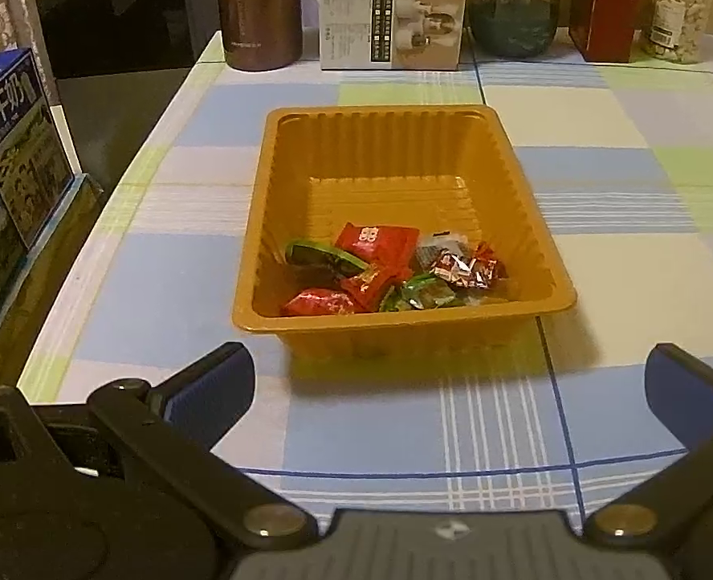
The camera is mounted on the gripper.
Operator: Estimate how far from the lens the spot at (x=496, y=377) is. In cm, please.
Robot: 40.2
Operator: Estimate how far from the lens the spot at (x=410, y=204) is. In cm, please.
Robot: 54.6
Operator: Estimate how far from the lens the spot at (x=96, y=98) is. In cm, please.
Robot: 104.4
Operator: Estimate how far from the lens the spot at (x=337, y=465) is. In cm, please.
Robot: 36.1
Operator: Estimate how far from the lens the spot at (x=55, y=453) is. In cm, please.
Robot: 7.6
